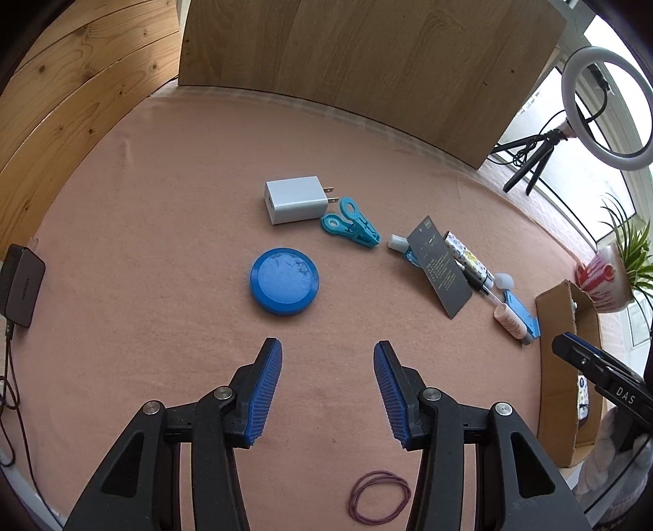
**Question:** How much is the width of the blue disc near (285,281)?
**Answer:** Approximately 0.050 metres.

